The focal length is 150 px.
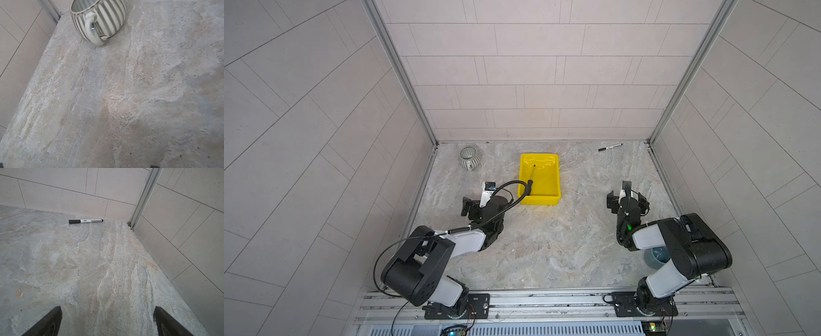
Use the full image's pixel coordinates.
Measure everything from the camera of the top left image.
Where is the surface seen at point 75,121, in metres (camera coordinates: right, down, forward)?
(-0.058, 0.055, 0.235)

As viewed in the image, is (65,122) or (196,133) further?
(65,122)

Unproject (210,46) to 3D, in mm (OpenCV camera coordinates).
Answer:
(116, -44, 220)

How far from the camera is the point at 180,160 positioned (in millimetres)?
167

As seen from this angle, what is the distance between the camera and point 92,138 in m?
0.211

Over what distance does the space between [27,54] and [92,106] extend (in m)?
0.287

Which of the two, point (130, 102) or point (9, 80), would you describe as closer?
point (130, 102)

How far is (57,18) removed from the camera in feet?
1.633

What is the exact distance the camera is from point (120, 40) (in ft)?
0.956

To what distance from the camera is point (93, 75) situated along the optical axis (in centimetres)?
27.2

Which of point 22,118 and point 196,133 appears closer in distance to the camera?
point 196,133

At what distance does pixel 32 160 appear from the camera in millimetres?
228

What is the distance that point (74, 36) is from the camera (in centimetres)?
37.6

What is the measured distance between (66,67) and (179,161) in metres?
0.244

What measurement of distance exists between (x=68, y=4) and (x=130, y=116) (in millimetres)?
422

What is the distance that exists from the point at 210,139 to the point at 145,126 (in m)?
0.058

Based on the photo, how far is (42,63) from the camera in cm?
37.7
